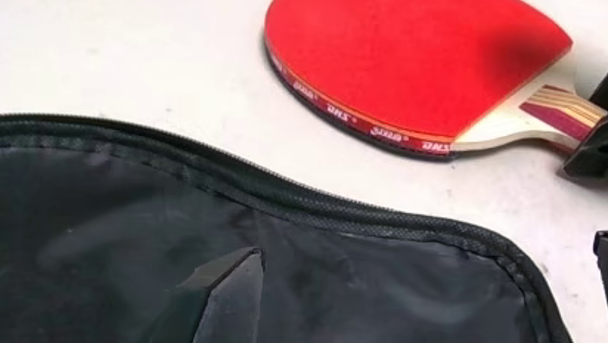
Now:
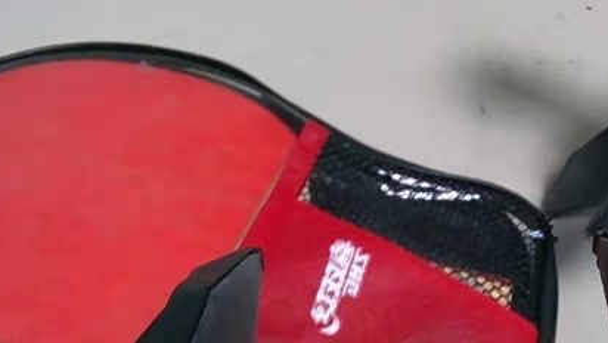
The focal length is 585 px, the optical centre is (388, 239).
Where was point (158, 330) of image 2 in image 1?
on the gripper
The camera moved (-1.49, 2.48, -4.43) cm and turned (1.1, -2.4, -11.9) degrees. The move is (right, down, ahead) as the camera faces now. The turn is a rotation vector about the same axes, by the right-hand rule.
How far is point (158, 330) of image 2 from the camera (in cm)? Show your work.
Match in image 1: it moves with the camera, so can't triangulate
Depth ≈ 9.2 cm
